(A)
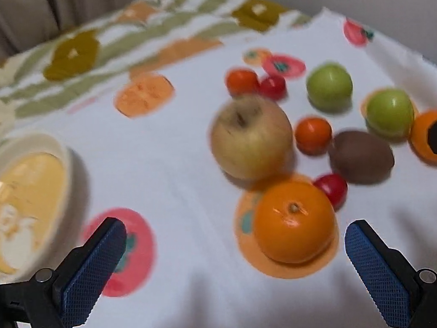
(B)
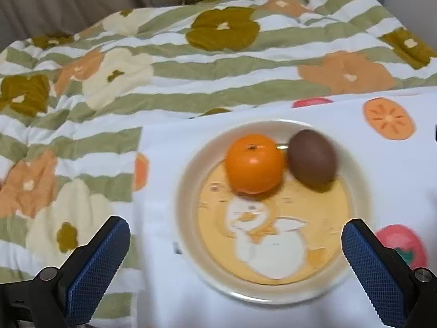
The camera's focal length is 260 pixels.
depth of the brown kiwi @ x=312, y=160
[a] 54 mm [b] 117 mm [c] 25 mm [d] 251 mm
d
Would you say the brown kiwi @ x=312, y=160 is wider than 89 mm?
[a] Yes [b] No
b
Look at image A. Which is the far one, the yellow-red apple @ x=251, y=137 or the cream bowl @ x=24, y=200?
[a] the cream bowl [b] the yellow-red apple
a
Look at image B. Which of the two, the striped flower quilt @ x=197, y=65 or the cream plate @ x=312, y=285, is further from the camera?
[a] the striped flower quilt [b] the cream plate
a
